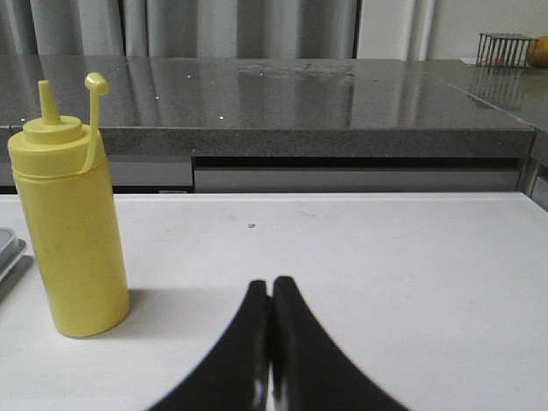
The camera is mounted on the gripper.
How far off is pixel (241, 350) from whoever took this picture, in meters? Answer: 0.079 meters
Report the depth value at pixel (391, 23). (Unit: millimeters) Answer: 1082 millimeters
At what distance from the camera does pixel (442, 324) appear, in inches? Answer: 15.0 inches
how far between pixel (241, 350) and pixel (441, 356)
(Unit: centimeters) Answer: 31.5 centimeters
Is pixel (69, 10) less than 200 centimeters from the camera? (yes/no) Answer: yes
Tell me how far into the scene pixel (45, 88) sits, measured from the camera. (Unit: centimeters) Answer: 28.6 centimeters
